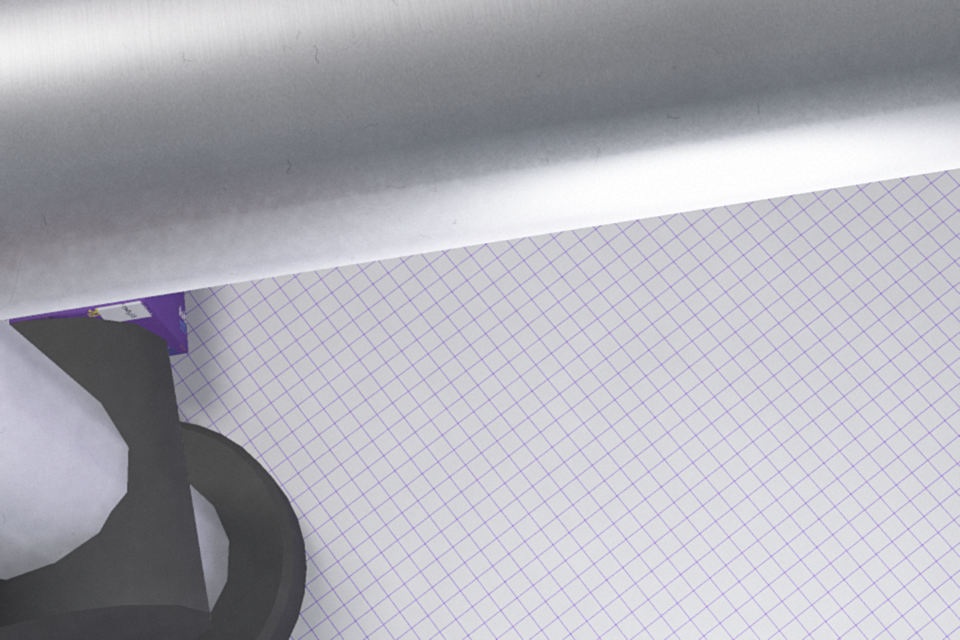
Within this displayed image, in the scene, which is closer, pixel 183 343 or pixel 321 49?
pixel 321 49

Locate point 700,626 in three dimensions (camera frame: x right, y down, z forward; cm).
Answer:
(9.9, 13.7, 77.7)

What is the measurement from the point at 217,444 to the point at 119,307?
0.08m

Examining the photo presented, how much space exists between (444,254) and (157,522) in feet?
0.84

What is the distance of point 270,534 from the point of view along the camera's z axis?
779 millimetres

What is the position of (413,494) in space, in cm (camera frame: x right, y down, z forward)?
(-3.1, 8.2, 81.4)

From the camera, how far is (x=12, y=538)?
22.89 inches

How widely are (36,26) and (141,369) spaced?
0.30 m

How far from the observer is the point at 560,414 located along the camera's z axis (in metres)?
0.82

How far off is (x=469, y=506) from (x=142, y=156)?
1.494 feet

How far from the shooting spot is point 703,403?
0.81m

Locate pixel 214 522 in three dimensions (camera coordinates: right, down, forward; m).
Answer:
(-0.117, 0.089, 0.766)

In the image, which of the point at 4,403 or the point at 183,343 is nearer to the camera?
the point at 4,403

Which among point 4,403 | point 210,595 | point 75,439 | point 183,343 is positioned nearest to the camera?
point 4,403

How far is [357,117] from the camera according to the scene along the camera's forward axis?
1.240ft

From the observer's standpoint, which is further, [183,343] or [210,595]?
[183,343]

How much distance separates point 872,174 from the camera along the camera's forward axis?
1.368 feet

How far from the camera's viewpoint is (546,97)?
381 millimetres

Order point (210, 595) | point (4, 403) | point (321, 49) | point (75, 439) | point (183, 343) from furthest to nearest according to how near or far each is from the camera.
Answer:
point (183, 343), point (210, 595), point (75, 439), point (4, 403), point (321, 49)

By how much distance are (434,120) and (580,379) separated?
453 millimetres

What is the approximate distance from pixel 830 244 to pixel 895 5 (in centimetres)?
45.6

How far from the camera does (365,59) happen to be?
1.238ft

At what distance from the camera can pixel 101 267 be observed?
0.39m
